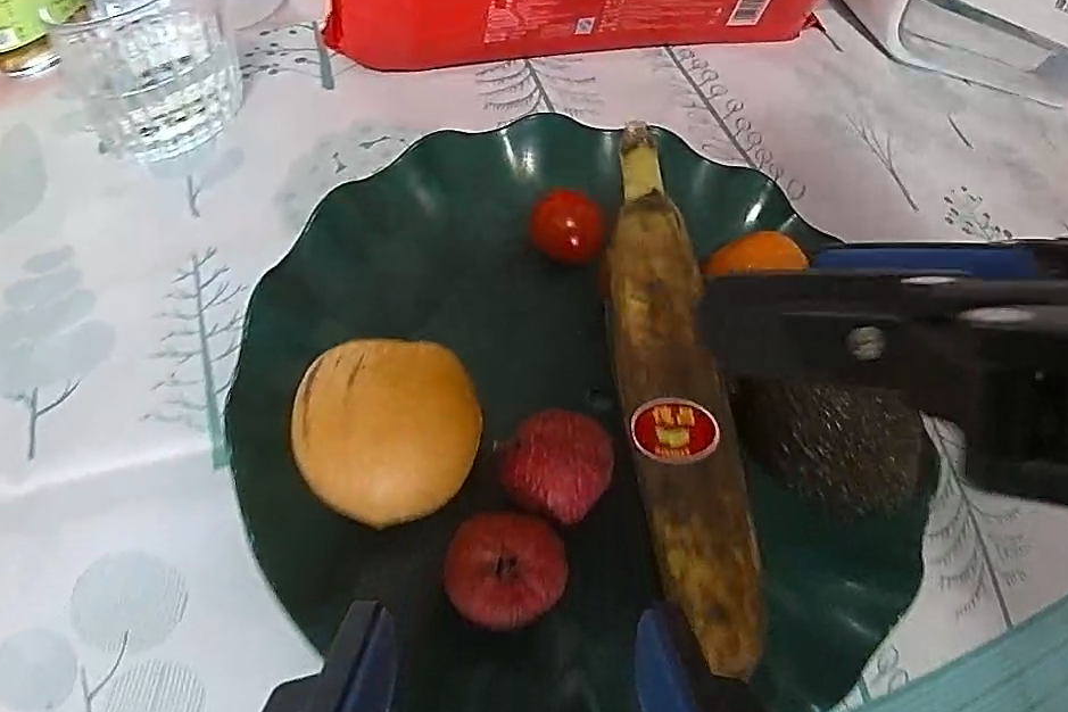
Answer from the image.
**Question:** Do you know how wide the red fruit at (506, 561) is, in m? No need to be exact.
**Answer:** 0.03 m

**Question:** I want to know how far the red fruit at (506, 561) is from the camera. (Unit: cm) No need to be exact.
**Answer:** 19 cm

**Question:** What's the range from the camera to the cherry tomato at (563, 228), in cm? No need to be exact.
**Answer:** 25 cm

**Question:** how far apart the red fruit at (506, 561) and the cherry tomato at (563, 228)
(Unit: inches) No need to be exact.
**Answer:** 5 in

